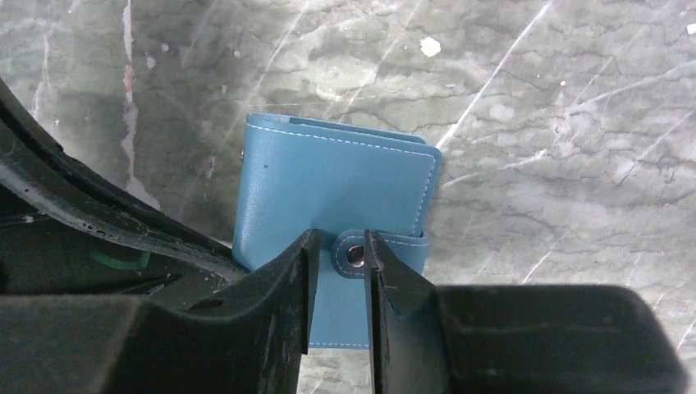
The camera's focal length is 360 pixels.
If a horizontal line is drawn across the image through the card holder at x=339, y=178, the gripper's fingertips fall below it.
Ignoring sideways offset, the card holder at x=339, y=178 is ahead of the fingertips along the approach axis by 0.013 metres.
